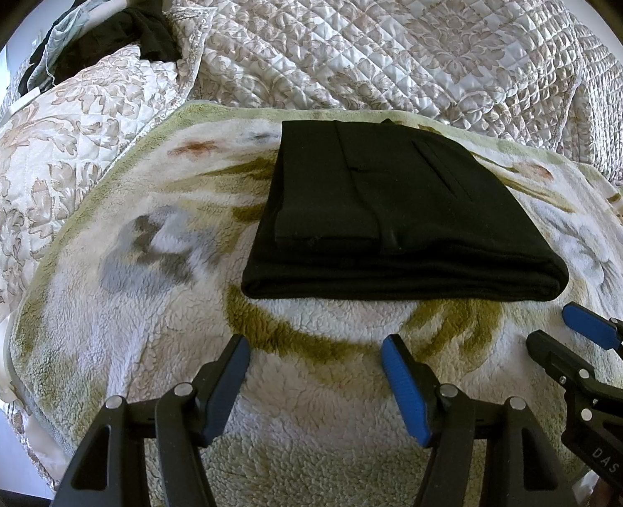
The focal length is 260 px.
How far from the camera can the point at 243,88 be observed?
1.233 feet

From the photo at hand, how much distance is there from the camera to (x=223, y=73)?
353 mm

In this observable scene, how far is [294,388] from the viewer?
0.10 metres

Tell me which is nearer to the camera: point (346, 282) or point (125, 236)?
point (346, 282)

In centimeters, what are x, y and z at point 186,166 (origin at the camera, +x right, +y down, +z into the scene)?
(-12.7, -9.0, 22.9)

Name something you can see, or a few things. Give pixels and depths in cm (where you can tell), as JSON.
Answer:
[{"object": "quilted bedspread", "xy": [400, 48]}, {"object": "black pants", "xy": [400, 218], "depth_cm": 12.6}, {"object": "fleece blanket", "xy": [122, 285], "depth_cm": 13.0}]

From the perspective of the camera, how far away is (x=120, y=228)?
16.8 centimetres

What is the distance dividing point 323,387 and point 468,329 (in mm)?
81

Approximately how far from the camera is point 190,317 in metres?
0.12

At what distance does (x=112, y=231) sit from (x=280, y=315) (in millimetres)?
163

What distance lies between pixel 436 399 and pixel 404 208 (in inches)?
3.98

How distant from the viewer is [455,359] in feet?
0.34

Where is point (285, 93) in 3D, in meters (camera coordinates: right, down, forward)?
(-0.046, -0.279, 0.380)

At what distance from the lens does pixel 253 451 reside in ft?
0.26

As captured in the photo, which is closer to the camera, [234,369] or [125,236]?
[234,369]

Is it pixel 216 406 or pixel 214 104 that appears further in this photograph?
pixel 214 104

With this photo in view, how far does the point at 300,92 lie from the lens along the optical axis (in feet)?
1.24

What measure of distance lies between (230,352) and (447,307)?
111mm
